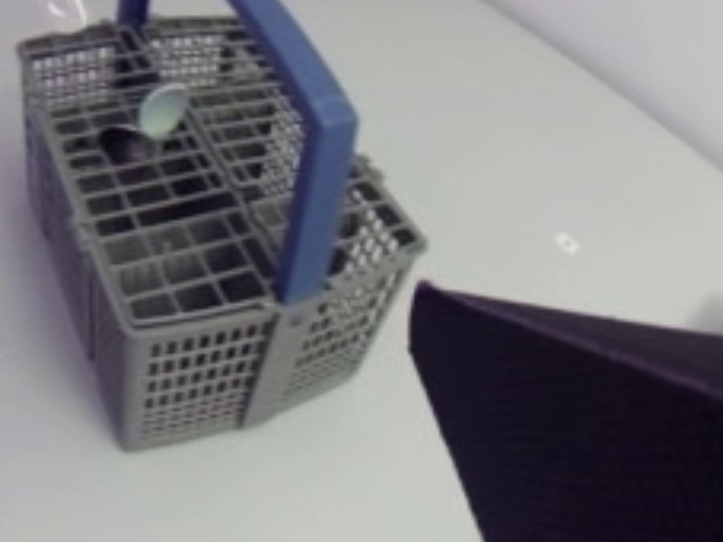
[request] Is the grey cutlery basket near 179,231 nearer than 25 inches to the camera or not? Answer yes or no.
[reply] yes
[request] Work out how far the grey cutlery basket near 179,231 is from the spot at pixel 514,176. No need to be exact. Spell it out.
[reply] fourteen inches
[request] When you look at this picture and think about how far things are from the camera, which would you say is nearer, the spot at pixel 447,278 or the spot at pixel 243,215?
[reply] the spot at pixel 243,215
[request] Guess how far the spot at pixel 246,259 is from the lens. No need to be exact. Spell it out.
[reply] twelve inches
